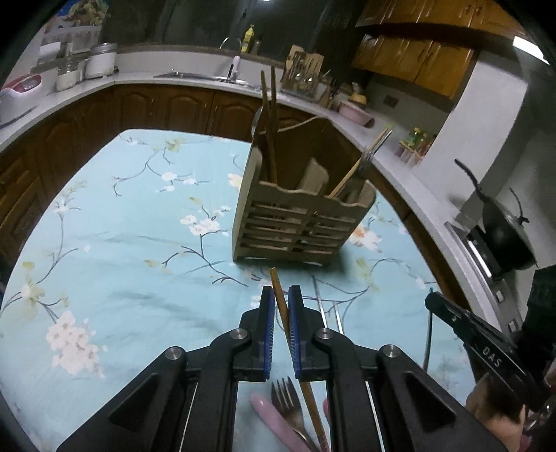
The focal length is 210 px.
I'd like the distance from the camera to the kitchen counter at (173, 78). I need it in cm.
Around 93.7 cm.
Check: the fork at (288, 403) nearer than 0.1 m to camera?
no
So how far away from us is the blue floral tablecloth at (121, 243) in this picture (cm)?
The blue floral tablecloth at (121, 243) sits about 22.3 cm away.
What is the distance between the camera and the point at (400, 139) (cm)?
Somewhere near 105.4 cm.
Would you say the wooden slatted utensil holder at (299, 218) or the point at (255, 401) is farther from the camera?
Looks like the wooden slatted utensil holder at (299, 218).
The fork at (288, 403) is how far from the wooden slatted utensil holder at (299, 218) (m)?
Approximately 0.193 m.
